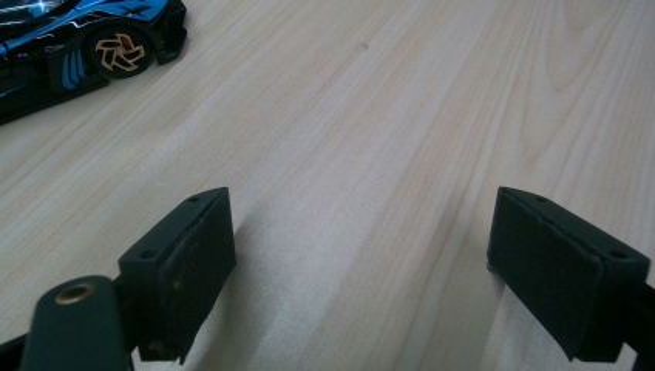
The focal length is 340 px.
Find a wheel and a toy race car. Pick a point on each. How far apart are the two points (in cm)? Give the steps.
Wheel: pixel (116, 45), depth ≈ 12.6 cm
Toy race car: pixel (76, 42), depth ≈ 11.8 cm
Difference in the image plane ≈ 1.0 cm
Depth difference = 12.6 - 11.8 = 0.8 cm
Distance = √(difference in the image plane² + depth difference²) = √(1.0² + 0.8²) = 1.3 cm
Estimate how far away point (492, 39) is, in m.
0.150
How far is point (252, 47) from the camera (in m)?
0.146
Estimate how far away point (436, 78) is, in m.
0.137
